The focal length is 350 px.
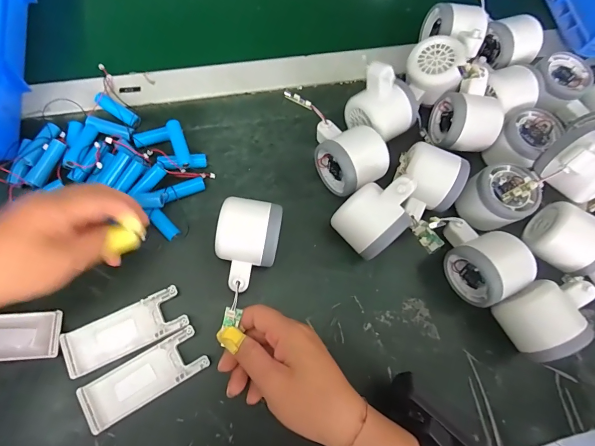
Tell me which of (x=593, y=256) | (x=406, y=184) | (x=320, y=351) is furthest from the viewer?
(x=593, y=256)

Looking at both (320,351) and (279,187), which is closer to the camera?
(320,351)

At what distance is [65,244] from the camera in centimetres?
23.5

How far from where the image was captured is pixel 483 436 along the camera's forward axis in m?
0.33

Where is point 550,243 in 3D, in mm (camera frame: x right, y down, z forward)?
(242, 20, 361)

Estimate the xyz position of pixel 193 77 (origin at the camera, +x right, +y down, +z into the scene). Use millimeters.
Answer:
(-120, -167, 395)

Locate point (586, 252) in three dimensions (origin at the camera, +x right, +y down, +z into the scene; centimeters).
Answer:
(26.4, 2.7, 34.9)

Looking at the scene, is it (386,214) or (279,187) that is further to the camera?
(279,187)

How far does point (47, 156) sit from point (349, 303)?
0.33 metres

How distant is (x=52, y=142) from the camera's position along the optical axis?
327mm

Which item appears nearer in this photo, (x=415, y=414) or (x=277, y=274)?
(x=415, y=414)

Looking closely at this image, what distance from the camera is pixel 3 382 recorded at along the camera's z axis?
28.5 centimetres

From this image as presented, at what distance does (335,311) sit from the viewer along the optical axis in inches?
13.65

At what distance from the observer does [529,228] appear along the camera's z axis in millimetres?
388

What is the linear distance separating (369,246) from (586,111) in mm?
296

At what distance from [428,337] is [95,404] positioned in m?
0.31

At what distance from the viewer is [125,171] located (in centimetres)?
33.6

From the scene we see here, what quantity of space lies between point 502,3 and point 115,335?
692 millimetres

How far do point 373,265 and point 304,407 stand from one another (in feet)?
0.52

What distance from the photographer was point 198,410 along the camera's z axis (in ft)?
0.99

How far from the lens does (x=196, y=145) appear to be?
1.232ft

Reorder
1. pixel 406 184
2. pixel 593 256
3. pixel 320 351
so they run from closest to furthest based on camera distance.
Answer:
pixel 320 351 → pixel 406 184 → pixel 593 256

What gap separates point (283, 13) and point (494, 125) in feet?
1.33
